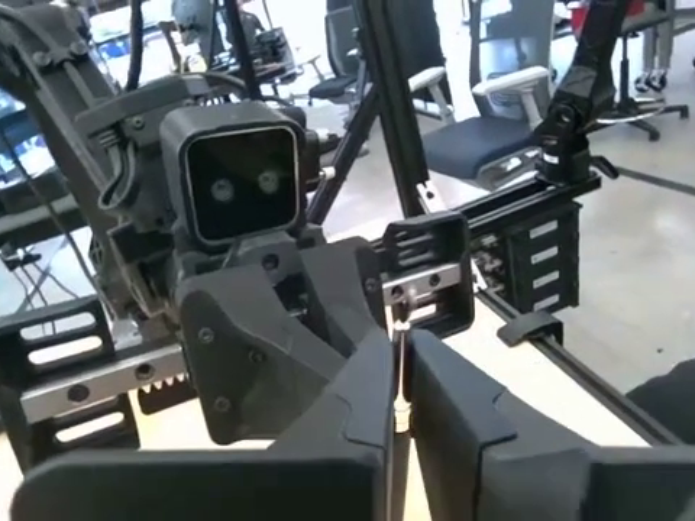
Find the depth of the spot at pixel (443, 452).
Approximately 0.074 meters
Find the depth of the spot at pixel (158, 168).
Approximately 0.228 meters
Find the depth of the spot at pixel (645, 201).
Approximately 2.345 meters
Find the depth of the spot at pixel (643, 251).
Approximately 2.002 meters
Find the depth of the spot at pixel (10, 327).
Approximately 0.146 meters
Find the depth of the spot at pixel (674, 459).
Approximately 0.034 meters
